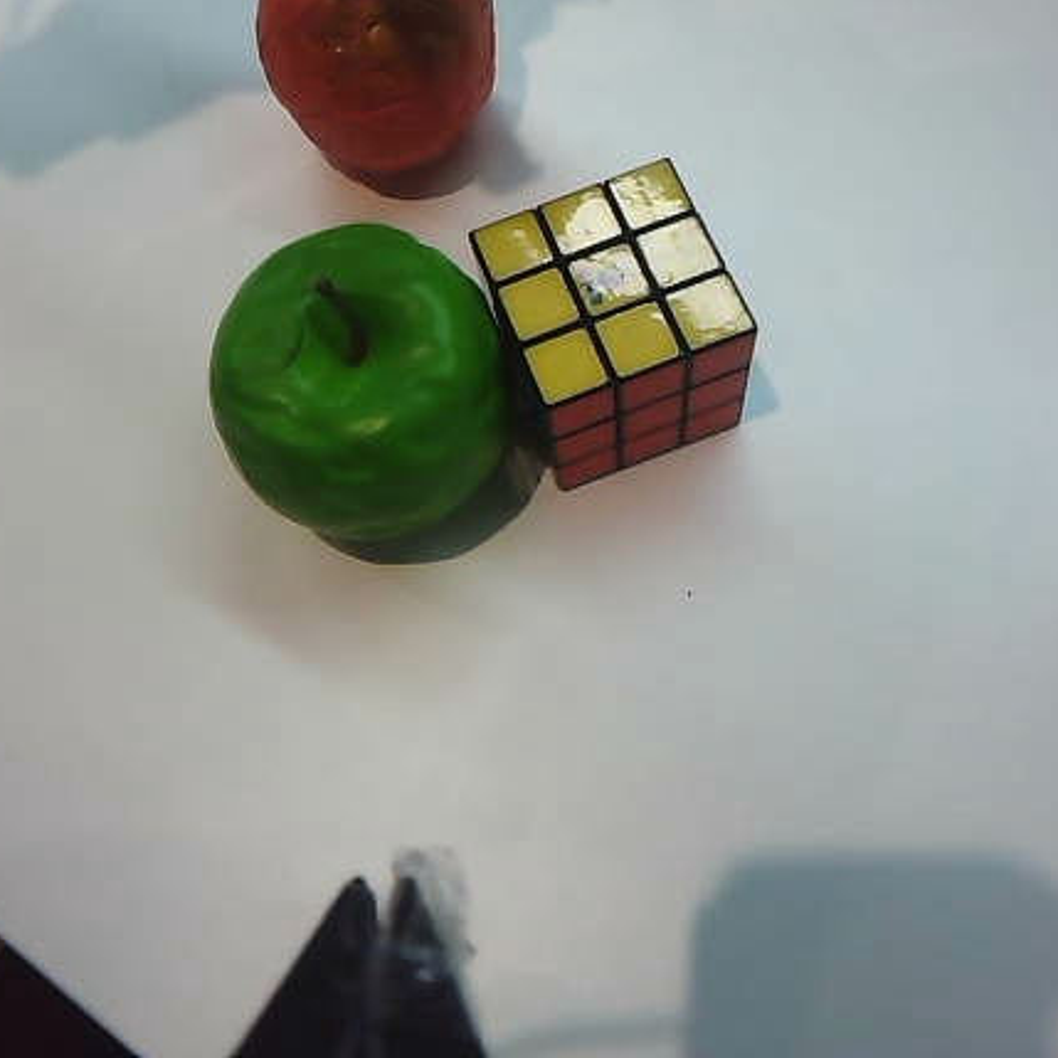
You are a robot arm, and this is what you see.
Operator: Please tell me whether the apple @ (361, 410) or the wrinkled orange-red fruit is farther from the camera.
Robot: wrinkled orange-red fruit
Operator: Tell me the width of the apple @ (361, 410) in the real world. [cm] Digits only.
Robot: 7.3
Operator: What is the true 3D distance from the wrinkled orange-red fruit @ (376, 8) to the apple @ (361, 410) in cm? Digits only.
Robot: 12.4
